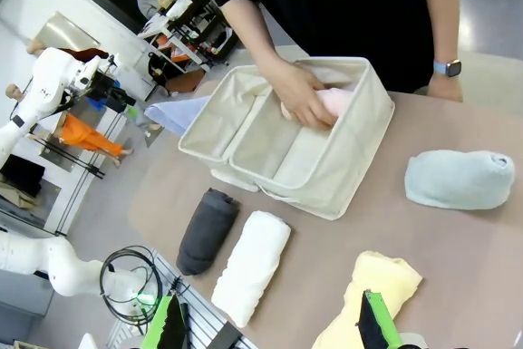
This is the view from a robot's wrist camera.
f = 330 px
Which is the closer of the two, the light blue towel at (446, 179) or the white towel at (254, 259)?
a) the light blue towel
b) the white towel
-> a) the light blue towel
Please estimate the real-world length of the white towel at (254, 259), taking its longest visible dimension.
a) 8.2 in
b) 4.8 in
c) 1.6 in
d) 2.8 in
-> a) 8.2 in
I need the width of the white towel at (254, 259).
a) 8.3 in
b) 12.7 in
c) 3.5 in
d) 5.4 in
-> c) 3.5 in
